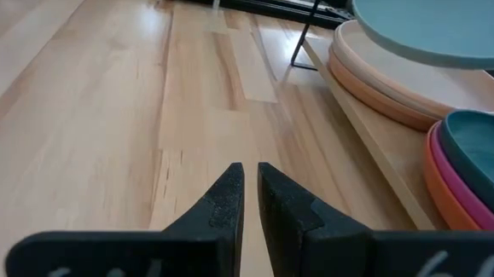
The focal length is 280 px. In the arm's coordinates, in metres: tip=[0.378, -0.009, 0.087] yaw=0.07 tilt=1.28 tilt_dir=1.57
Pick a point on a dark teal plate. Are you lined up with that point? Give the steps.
Dark teal plate: pixel (470, 133)
Going straight down, the gripper lands: below the image
Error right in the image: about 0.192 m
Error up in the image: about 0.095 m
Image right, in the arm's axes = (cos(yaw), sin(yaw)) = (cos(0.07), sin(0.07)) = (0.998, 0.070)
Image up, in the arm's axes = (-sin(yaw), cos(yaw)) = (-0.070, 0.998)
Move = error right * image right + error up * image up = 0.192 * (0.998, 0.070) + 0.095 * (-0.070, 0.998) = (0.185, 0.108) m
Goal = tip + move = (0.378, -0.009) + (0.185, 0.108) = (0.563, 0.099) m
Distance to move = sqrt(0.185^2 + 0.108^2) = 0.214 m
Lined up (within 0.02 m)? 0.214 >= 0.02, so no
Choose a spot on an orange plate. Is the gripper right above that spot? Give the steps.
Orange plate: pixel (459, 220)
Going straight down, the gripper lands: below the image
Error right in the image: about 0.135 m
Error up in the image: about 0.018 m
Image right, in the arm's axes = (cos(yaw), sin(yaw)) = (cos(0.07), sin(0.07)) = (0.998, 0.070)
Image up, in the arm's axes = (-sin(yaw), cos(yaw)) = (-0.070, 0.998)
Move = error right * image right + error up * image up = 0.135 * (0.998, 0.070) + 0.018 * (-0.070, 0.998) = (0.133, 0.027) m
Goal = tip + move = (0.378, -0.009) + (0.133, 0.027) = (0.511, 0.018) m
Distance to move = sqrt(0.133^2 + 0.027^2) = 0.136 m
Lined up (within 0.02 m)? 0.136 >= 0.02, so no
